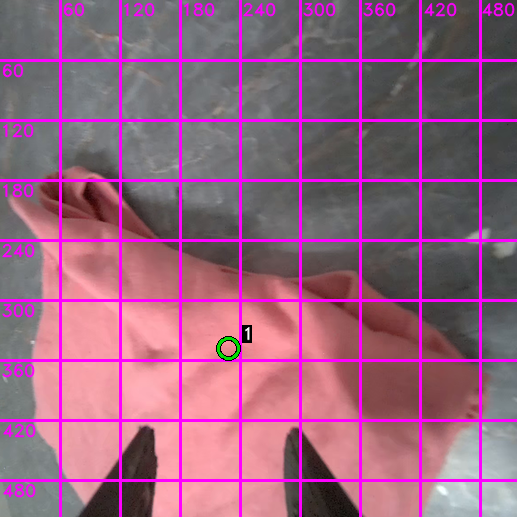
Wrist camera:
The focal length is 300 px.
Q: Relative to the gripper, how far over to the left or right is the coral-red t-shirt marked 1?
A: right by 5 millimeters
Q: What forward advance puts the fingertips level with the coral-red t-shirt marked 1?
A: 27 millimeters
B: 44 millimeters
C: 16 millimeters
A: B
